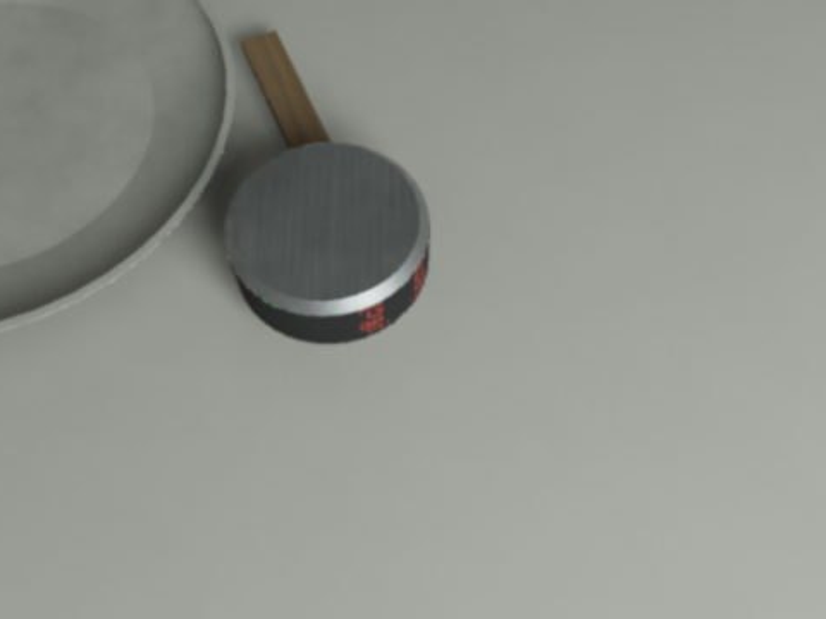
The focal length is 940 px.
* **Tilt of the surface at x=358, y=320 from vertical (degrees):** 0
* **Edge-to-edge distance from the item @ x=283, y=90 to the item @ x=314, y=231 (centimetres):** 1.3
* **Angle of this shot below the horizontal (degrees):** 62
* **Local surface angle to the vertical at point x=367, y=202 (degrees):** 90
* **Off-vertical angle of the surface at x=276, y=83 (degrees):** 90
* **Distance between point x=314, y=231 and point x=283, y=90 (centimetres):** 10.4
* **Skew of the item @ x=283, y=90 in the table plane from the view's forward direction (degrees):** 23
